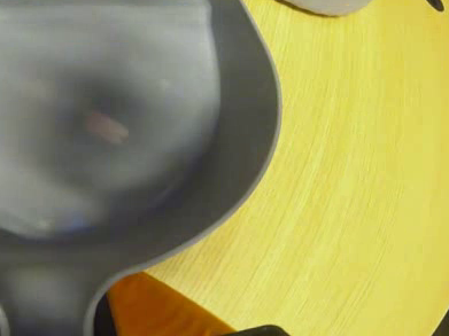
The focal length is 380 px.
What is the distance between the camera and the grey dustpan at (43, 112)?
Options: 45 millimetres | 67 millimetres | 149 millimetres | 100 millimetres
149 millimetres

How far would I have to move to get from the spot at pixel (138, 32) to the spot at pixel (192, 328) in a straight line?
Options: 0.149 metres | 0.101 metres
0.149 metres

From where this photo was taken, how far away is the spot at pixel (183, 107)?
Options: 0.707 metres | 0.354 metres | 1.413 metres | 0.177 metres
0.177 metres

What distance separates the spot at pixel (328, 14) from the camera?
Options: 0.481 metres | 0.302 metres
0.302 metres

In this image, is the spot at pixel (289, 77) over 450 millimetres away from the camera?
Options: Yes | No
No

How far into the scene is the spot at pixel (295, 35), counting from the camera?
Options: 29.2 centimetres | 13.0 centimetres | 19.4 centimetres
29.2 centimetres

